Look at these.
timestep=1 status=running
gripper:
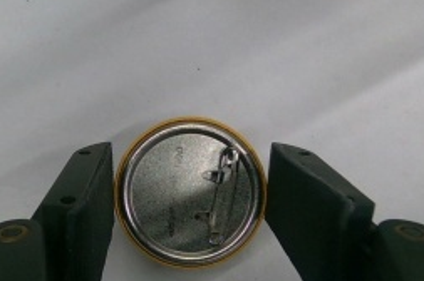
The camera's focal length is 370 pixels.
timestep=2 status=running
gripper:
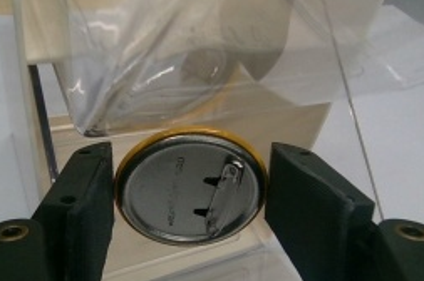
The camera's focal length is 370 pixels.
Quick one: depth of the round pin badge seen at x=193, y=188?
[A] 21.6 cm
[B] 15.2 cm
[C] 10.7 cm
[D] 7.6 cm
[C] 10.7 cm

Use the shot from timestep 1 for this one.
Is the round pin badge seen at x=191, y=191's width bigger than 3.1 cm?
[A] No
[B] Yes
[B] Yes

